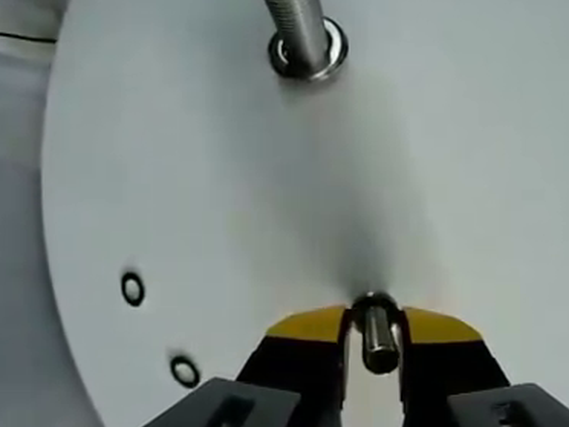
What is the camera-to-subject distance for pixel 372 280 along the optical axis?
133 millimetres

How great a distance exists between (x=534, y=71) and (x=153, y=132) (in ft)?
0.688

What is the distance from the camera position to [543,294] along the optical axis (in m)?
0.111

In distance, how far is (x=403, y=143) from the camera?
13.4 centimetres

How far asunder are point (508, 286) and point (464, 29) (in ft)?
0.432

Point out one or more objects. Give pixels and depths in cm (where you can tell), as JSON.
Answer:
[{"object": "small bolt", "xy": [377, 332]}, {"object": "large steel bolt", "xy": [300, 17], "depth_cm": 9.9}]

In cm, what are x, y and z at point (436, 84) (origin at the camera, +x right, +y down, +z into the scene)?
(7.0, -6.0, 13.1)

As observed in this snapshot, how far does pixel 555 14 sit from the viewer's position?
0.370 feet

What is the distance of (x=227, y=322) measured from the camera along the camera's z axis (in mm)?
150

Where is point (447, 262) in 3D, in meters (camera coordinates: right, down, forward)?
(0.068, 0.023, 0.125)

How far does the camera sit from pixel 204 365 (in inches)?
5.98

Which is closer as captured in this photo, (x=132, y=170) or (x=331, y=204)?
(x=331, y=204)

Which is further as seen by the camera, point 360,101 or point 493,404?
point 360,101

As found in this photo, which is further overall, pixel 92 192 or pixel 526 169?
pixel 92 192

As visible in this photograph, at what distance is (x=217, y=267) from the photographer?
153 mm

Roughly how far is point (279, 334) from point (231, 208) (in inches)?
2.99

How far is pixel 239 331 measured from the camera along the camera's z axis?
0.485 feet

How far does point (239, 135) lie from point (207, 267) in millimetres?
65
